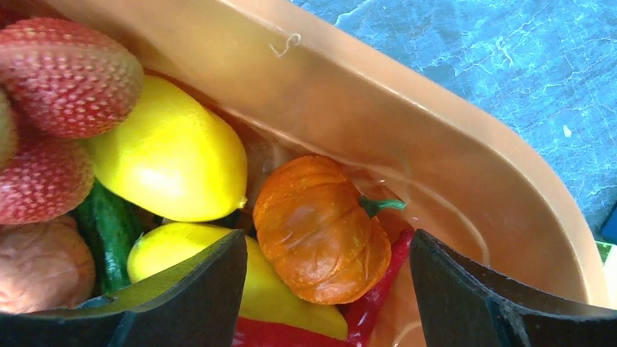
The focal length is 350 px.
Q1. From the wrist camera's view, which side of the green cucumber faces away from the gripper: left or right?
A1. left

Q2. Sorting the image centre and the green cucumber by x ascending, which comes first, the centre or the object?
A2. the object

